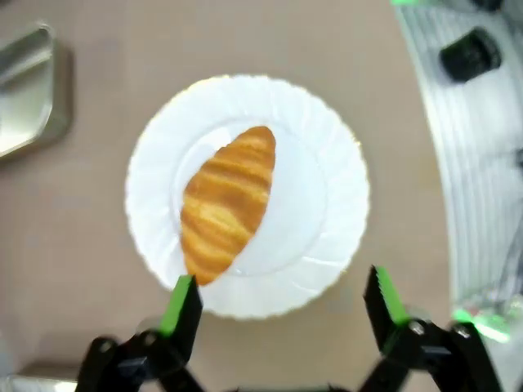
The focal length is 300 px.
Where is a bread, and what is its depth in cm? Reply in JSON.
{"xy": [225, 196], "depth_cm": 22.4}
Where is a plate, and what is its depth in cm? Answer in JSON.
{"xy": [304, 244], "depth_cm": 27.2}
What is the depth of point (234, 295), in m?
0.265
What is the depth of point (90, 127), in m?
0.262
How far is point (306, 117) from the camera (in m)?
0.267
